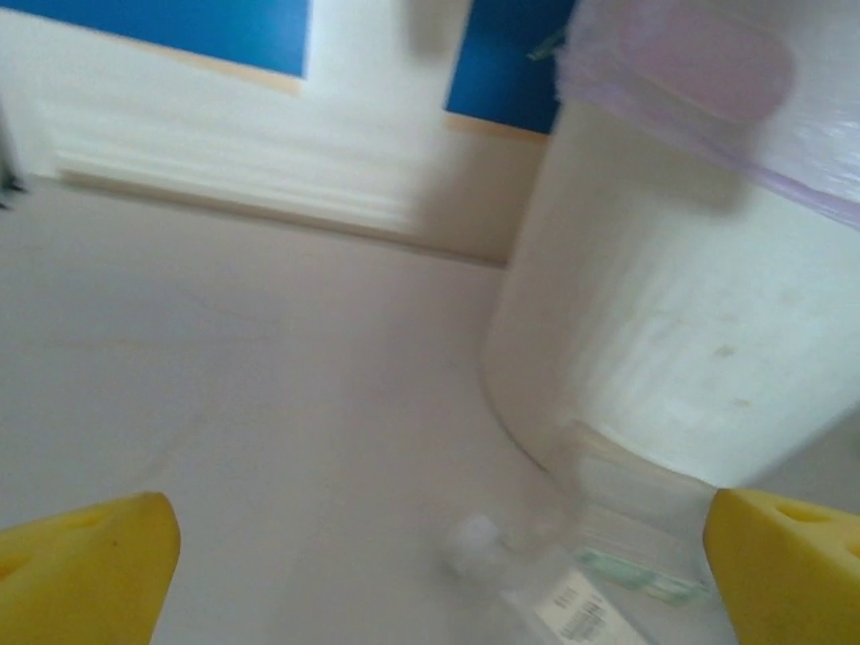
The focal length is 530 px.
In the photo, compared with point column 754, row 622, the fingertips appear higher.
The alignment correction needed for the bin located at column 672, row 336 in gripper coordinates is 11.5 cm to the right and 4.6 cm down.
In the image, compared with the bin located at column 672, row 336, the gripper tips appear lower.
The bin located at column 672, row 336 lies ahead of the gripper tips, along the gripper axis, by 16.0 cm.
